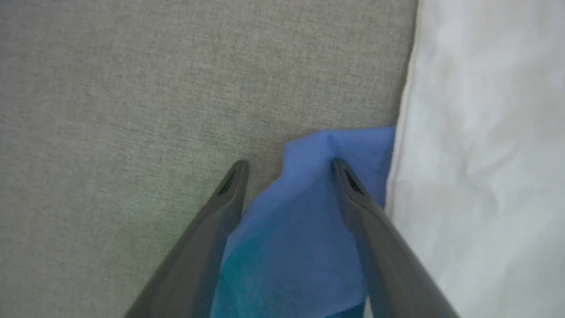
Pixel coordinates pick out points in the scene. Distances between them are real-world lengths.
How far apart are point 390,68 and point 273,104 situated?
0.192 feet

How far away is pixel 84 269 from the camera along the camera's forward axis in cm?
11.6

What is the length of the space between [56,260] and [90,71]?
109 mm

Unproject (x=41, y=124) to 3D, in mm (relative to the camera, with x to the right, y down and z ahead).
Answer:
(-132, -14, 113)

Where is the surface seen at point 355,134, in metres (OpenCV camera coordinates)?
(0.035, -0.008, 0.103)

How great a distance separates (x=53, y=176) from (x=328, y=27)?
16.6 cm

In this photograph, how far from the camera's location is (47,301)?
0.119 m

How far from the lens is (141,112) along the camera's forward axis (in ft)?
0.359

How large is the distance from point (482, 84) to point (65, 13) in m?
0.221

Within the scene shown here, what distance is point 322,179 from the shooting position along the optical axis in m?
0.102

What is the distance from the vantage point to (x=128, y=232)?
0.113 meters

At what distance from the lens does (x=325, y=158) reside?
101mm

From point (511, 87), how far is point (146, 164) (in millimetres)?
188

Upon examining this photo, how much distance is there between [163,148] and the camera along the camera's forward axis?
0.360ft

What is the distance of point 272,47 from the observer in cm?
10.5

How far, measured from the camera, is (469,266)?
9.6 centimetres

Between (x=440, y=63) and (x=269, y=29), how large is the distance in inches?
3.35

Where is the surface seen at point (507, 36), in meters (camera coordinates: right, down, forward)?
(0.112, -0.056, 0.100)
